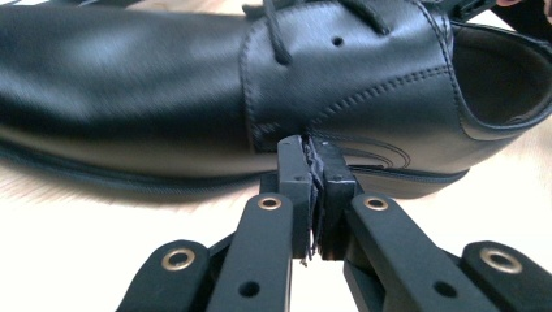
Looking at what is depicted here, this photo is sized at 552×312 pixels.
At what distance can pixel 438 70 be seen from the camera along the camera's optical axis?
11.9 cm

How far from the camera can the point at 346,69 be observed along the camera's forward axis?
0.120 m

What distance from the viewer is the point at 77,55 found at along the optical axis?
116 mm

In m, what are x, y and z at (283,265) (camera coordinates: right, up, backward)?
(0.001, -0.021, -0.053)

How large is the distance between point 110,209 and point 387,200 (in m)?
0.124

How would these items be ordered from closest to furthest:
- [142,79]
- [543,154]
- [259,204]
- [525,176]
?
1. [259,204]
2. [142,79]
3. [525,176]
4. [543,154]

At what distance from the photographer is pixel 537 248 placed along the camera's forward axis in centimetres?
21.3

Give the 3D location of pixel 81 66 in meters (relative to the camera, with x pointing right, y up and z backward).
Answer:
(-0.080, 0.037, -0.115)

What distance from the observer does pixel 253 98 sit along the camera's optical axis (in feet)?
0.396

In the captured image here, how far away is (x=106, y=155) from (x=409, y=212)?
18.1cm

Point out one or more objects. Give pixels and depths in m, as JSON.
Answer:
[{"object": "shoe", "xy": [195, 83], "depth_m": 0.118}]

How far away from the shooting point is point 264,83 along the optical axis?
0.121 m

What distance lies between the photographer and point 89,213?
12.9 centimetres

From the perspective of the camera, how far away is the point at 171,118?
4.70 inches

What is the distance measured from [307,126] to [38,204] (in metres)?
0.123

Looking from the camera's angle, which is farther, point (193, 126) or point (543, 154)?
point (543, 154)

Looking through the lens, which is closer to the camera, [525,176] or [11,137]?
[11,137]

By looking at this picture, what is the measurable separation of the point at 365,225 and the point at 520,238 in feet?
0.740
